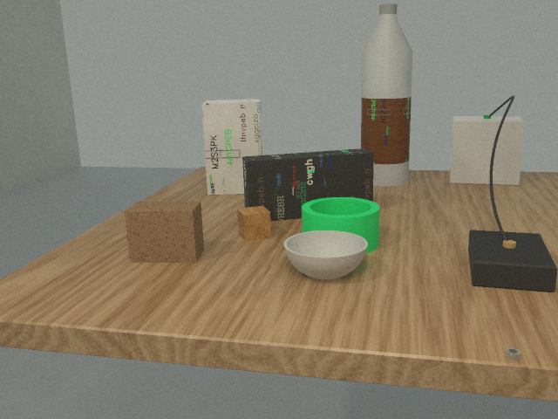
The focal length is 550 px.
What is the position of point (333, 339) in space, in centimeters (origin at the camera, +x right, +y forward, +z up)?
(4.6, 47.0, -11.0)

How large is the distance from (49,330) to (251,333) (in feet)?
0.629

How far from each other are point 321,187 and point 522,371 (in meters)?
0.436

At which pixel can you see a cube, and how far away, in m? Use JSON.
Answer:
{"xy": [254, 223], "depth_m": 0.722}

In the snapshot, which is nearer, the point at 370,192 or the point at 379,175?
the point at 370,192

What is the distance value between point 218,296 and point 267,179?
0.268m

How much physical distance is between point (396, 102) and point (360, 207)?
31.6 cm

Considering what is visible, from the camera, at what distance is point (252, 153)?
953 millimetres

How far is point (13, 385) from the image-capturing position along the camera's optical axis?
6.282 ft

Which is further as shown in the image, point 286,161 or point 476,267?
point 286,161

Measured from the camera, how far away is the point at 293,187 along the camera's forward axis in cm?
80.3

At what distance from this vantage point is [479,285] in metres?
0.563

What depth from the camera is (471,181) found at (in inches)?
38.99

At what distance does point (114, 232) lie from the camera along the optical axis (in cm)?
77.9

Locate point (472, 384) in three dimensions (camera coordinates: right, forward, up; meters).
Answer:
(0.153, 0.436, -0.138)

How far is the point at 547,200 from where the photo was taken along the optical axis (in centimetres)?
87.5

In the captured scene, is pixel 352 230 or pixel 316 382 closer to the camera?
pixel 352 230

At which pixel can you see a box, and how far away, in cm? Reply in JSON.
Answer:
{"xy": [165, 231], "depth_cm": 64.8}

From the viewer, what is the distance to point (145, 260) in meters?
0.660
